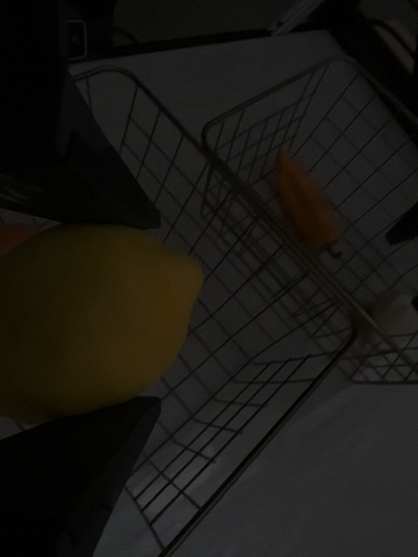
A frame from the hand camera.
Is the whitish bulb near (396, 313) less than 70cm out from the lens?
yes
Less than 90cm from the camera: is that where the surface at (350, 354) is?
yes
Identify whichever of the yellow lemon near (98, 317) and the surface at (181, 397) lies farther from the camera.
the surface at (181, 397)
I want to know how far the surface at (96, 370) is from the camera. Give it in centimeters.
8.3cm
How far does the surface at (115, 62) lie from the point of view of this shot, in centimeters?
46.2cm
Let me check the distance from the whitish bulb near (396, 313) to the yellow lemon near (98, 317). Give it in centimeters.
38.6cm
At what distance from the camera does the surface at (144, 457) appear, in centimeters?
30.7cm
